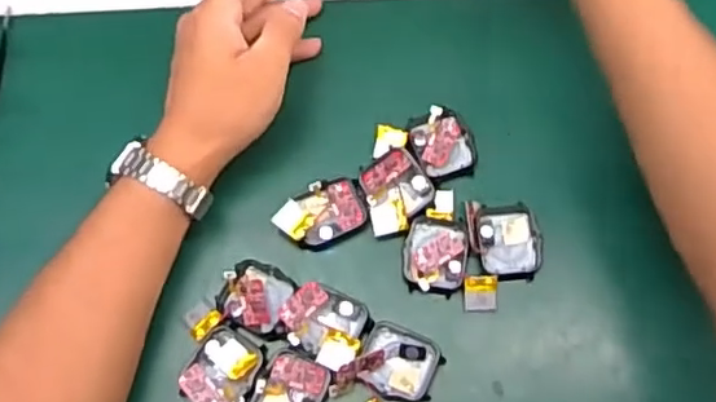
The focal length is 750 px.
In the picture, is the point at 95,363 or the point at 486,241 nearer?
the point at 95,363

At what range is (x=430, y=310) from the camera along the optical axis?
0.442 m

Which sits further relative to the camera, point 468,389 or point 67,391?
point 468,389

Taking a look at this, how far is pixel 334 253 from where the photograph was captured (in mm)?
460

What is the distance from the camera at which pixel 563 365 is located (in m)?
0.430

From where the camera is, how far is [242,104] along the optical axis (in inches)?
16.84

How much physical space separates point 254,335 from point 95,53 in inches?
9.03

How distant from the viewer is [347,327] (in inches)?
17.19

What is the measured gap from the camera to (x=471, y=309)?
1.450 ft

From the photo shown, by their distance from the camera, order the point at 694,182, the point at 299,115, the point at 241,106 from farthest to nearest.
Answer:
the point at 299,115 → the point at 241,106 → the point at 694,182

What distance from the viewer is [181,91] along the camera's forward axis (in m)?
0.427

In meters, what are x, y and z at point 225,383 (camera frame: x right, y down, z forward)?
(-0.073, 0.102, 0.420)

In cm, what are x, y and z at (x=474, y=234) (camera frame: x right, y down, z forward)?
(7.0, 2.0, 44.8)

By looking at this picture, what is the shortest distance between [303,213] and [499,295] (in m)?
0.127

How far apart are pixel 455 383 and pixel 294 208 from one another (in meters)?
0.139

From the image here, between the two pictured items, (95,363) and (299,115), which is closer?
(95,363)

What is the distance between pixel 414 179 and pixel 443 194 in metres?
0.020

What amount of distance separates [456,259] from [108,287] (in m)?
0.195

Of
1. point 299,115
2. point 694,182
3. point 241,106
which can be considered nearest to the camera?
point 694,182

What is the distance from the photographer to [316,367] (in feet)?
1.392

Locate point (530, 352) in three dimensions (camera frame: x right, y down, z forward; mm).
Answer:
(101, 89, 435)

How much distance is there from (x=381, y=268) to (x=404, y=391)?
0.246ft

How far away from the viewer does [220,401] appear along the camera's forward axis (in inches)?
16.46
